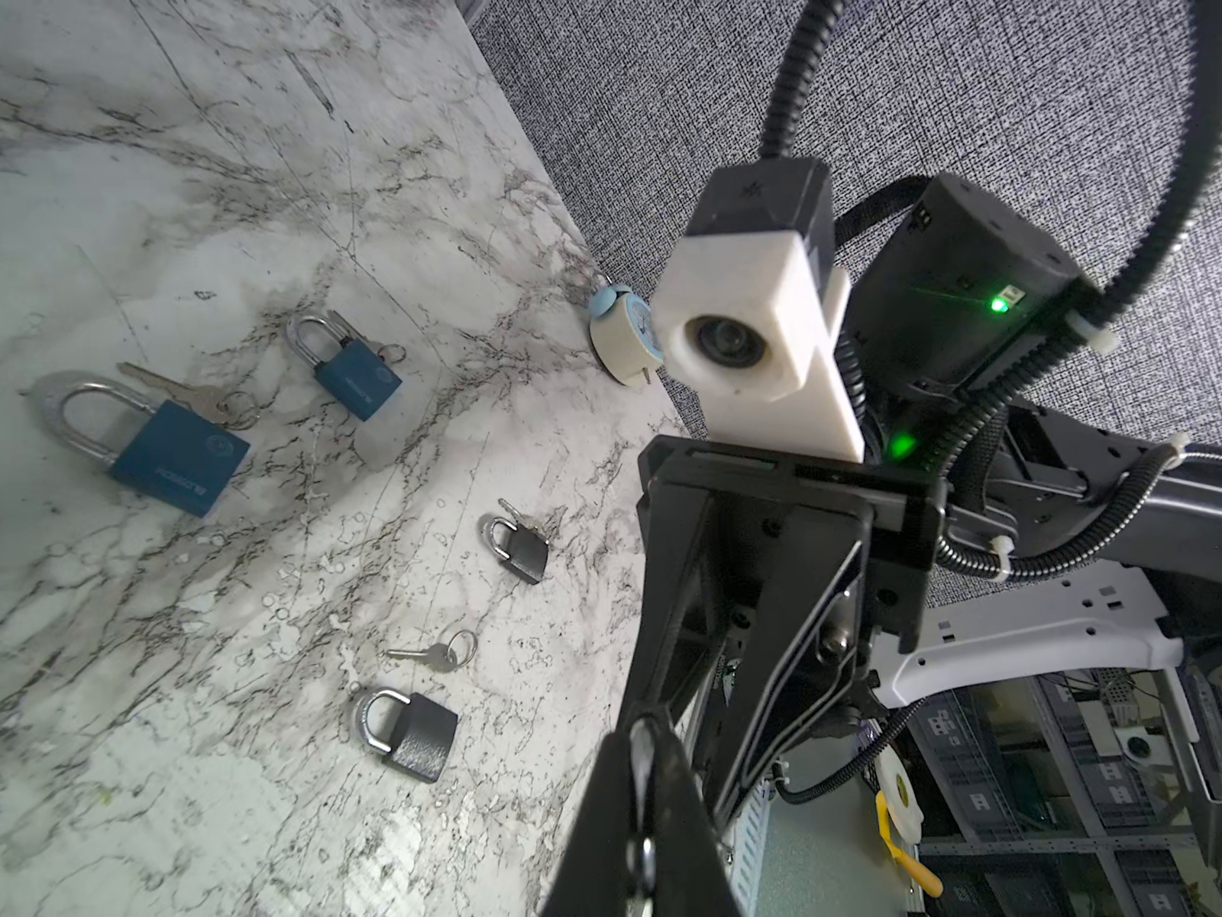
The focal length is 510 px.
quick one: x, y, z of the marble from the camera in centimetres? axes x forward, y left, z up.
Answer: 26.0, 24.3, 14.1
